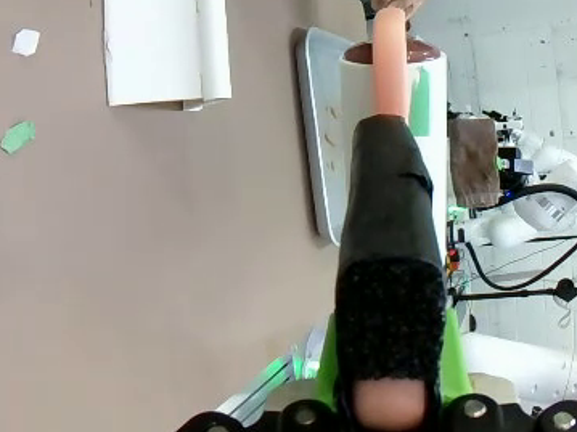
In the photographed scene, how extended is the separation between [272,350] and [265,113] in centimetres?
32.3

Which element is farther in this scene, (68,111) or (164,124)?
(164,124)

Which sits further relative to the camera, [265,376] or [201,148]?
[265,376]

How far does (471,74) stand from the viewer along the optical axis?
3673mm

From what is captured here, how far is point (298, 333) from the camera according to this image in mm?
848

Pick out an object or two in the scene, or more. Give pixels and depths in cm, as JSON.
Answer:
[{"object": "lint roller", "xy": [391, 230], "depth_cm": 10.1}]

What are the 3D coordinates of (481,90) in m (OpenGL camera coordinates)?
(1.279, 0.835, -3.657)

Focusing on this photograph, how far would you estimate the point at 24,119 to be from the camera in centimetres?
41.4

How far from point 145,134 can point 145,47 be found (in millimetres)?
87

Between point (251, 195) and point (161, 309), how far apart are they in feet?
0.75

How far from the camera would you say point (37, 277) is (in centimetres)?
42.0

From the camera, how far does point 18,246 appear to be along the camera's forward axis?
405 mm

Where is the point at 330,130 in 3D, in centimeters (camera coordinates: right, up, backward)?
(7.1, 14.7, -99.4)

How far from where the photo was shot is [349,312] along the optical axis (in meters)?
0.10

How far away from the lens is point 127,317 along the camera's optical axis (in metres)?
0.51

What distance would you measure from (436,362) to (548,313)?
12.605 ft

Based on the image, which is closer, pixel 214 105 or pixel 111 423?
pixel 111 423

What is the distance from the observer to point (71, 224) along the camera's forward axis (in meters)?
0.46
